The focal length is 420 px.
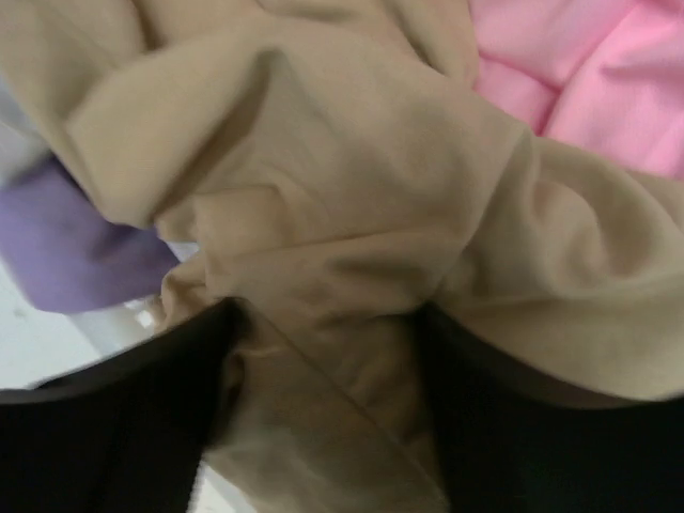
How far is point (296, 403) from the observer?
0.403 ft

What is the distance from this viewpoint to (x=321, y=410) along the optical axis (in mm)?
123

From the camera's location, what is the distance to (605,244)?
12.9 cm

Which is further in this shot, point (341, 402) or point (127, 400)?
point (341, 402)

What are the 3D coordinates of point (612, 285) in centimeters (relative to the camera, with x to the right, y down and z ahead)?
(8.0, 0.7, 12.2)

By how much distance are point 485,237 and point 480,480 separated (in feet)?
0.224

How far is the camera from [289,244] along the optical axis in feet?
0.422

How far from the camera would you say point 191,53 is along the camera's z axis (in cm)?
12.1

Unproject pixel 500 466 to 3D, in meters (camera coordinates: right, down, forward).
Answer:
(0.027, 0.034, 0.070)

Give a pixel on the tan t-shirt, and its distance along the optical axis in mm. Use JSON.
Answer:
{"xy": [342, 182], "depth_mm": 122}

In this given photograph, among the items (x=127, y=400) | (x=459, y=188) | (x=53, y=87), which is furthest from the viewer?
(x=53, y=87)

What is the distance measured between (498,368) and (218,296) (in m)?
0.082

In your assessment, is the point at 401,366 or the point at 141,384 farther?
the point at 401,366

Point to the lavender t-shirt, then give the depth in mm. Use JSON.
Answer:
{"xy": [75, 251], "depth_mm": 153}

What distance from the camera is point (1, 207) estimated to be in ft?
0.460

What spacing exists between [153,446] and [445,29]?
0.502 ft

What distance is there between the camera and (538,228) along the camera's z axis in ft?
0.394

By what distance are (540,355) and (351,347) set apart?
0.186 ft

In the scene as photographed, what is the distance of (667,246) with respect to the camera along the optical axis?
12.1 cm

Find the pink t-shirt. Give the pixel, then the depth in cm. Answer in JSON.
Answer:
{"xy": [577, 75], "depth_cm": 14.1}
